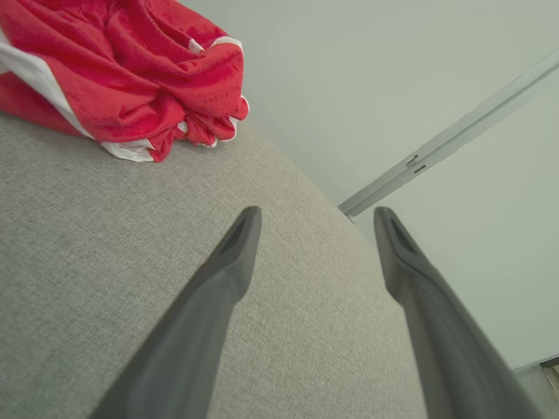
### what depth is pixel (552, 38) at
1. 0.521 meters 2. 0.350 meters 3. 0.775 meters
1

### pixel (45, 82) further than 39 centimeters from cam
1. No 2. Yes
1

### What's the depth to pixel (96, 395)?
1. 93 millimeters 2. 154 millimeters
2

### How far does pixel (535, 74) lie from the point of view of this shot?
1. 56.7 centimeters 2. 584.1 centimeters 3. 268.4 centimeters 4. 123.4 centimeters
1

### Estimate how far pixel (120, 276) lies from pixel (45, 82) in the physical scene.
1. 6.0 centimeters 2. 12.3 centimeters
2

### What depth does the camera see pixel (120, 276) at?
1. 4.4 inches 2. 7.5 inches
2

